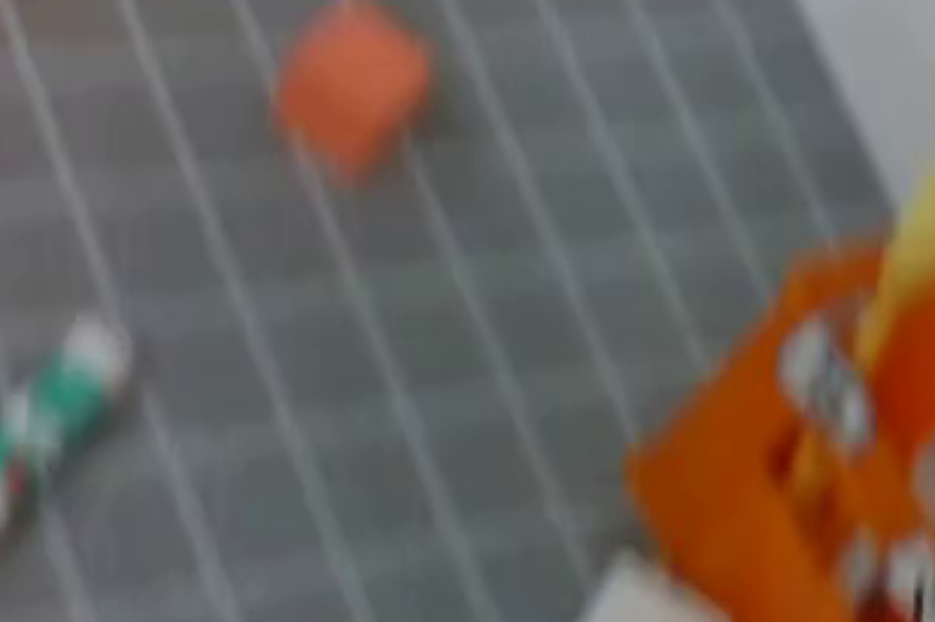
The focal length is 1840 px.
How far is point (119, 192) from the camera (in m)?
0.573
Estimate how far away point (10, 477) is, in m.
0.521
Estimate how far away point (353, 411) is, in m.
0.579
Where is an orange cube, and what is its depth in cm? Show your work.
Pixel: (356, 74)
Endpoints: (299, 45), (403, 123)
Size in the image = sqrt((403 - 299)**2 + (123 - 45)**2) = 130 px
True size ~ 4.2 cm
Depth = focal length * true size / size in the image = 1840 * 4.2 / 130 = 59.4 cm
